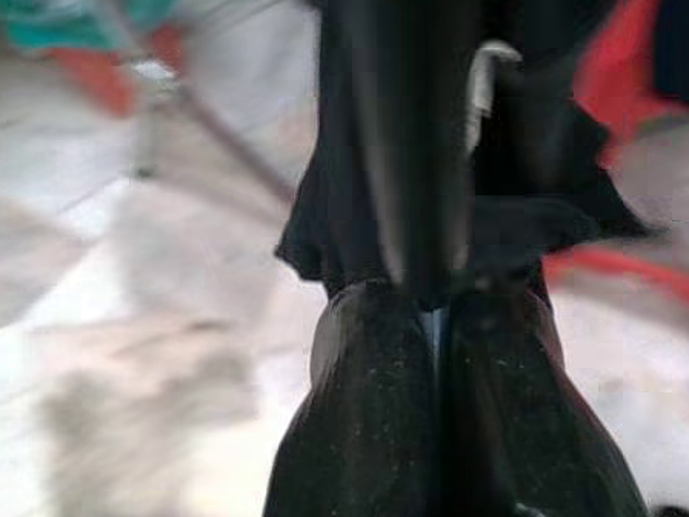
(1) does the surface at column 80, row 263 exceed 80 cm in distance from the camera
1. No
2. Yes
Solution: 2. Yes
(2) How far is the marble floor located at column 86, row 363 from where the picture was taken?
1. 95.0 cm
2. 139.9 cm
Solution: 1. 95.0 cm
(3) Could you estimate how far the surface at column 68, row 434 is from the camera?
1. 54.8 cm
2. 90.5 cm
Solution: 2. 90.5 cm
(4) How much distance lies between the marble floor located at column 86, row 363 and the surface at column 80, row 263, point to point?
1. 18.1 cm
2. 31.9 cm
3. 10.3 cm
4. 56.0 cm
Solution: 1. 18.1 cm
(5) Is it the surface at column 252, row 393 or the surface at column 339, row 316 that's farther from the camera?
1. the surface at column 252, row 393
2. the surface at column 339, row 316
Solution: 1. the surface at column 252, row 393
